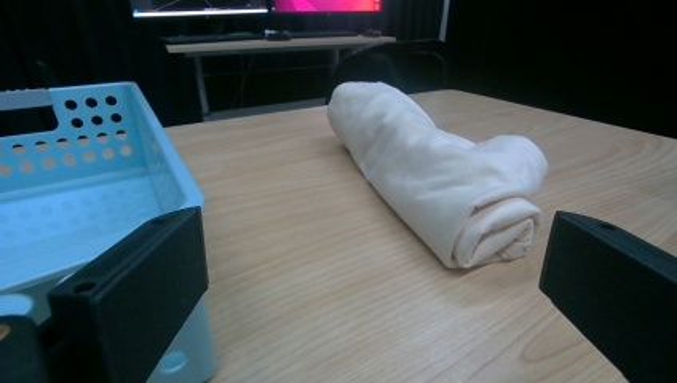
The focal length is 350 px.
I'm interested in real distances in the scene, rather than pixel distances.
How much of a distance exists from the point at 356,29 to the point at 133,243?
2.177 m

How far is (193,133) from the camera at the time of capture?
440mm

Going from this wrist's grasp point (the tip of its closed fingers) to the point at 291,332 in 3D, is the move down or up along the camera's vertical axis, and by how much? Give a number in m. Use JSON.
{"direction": "down", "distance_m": 0.062}

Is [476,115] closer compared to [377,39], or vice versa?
[476,115]

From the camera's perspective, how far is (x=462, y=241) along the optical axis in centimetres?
19.2

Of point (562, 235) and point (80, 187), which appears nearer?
point (562, 235)

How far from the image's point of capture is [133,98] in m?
0.307

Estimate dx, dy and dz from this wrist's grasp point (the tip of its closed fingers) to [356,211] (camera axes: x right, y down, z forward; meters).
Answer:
(0.005, 0.009, 0.154)

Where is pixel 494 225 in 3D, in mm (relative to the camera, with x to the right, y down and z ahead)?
(86, 19, 189)

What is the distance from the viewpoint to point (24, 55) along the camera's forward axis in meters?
1.100

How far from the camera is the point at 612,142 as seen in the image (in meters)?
0.404

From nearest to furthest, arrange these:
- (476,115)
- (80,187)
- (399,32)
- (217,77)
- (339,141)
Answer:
(80,187) < (339,141) < (476,115) < (217,77) < (399,32)

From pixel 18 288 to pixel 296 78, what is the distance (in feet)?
6.970

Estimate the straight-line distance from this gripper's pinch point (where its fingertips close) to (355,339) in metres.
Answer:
0.081

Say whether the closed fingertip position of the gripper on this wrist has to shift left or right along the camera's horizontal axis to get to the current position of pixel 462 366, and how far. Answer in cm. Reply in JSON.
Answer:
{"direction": "right", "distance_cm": 4.4}

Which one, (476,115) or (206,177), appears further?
(476,115)

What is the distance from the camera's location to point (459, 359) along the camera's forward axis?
15.3 cm

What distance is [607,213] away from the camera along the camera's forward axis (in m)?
0.262

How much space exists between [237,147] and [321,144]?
9.6cm

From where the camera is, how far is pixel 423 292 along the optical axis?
7.45 inches

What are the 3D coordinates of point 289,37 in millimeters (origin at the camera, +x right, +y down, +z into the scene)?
(-207, -677, 1517)

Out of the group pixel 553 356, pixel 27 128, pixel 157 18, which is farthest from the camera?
pixel 157 18

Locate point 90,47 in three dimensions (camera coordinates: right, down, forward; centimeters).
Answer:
(-119.8, -70.1, 166.5)

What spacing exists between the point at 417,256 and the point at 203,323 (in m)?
0.133

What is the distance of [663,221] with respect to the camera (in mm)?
251

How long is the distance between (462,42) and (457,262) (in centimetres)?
159.4

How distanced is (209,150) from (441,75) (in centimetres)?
94.4
